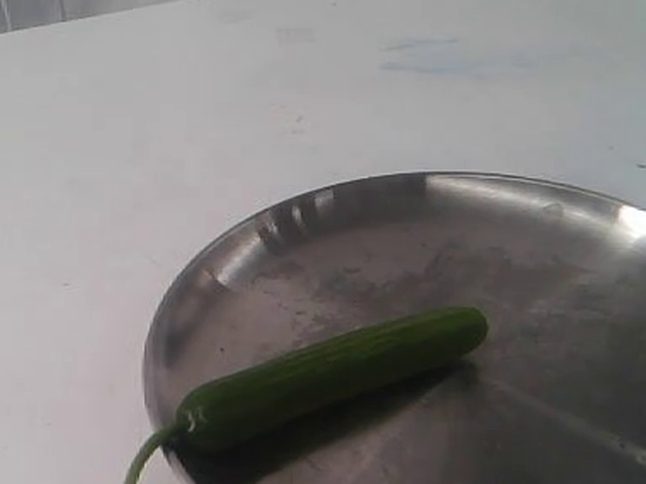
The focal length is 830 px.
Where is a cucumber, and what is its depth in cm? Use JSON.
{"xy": [332, 374], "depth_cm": 30.8}
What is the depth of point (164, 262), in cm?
41.5
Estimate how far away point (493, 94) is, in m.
0.536
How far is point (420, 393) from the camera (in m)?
0.320
